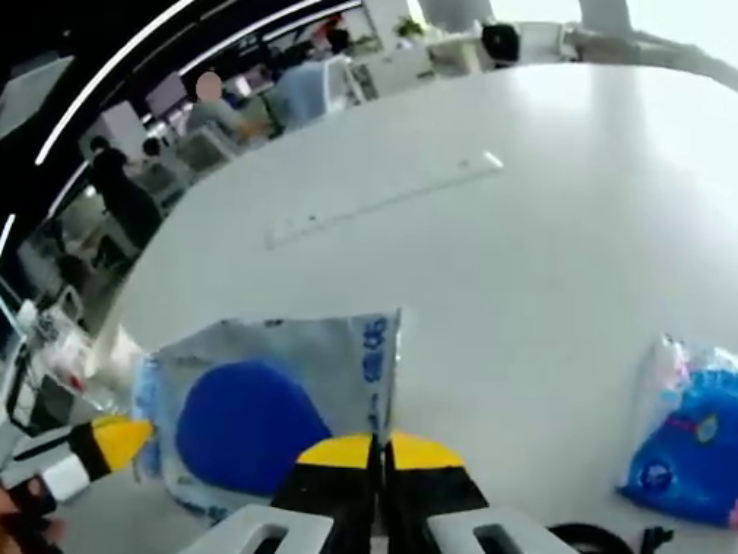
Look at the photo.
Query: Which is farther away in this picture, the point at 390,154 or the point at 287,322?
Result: The point at 390,154 is further away.
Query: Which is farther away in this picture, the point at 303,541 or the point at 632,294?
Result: The point at 632,294 is further away.
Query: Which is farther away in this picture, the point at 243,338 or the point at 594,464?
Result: The point at 243,338 is further away.
